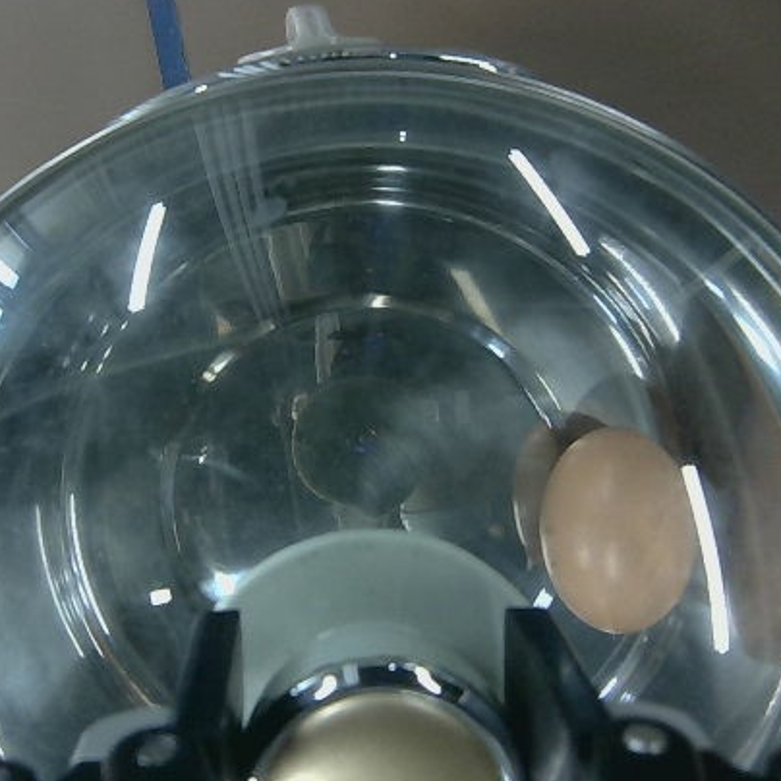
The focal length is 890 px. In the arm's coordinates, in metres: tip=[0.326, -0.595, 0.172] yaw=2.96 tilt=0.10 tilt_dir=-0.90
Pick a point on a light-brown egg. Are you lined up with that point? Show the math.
Light-brown egg: at (619, 548)
Spot straight below the gripper: (371, 660)
Offset right in the picture ≈ 0.069 m
Offset up in the picture ≈ -0.006 m (measured in the arm's xy plane; from this camera angle, the point appears above the landing spot)
Picture right, in the arm's axes = (cos(yaw), sin(yaw)) = (cos(2.96), sin(2.96)) = (-0.984, 0.181)
Picture up, in the arm's axes = (-sin(yaw), cos(yaw)) = (-0.181, -0.984)
Move = offset right · picture right + offset up · picture up = 0.069 · (-0.984, 0.181) + (-0.006) · (-0.181, -0.984) = (-0.067, 0.018) m
Target = tip + move = (0.326, -0.595) + (-0.067, 0.018) = (0.259, -0.577) m
Length of the move = √((-0.067)² + 0.018²) = 0.069 m
Lined up (within 0.02 m)? 0.069 ≥ 0.02, so no
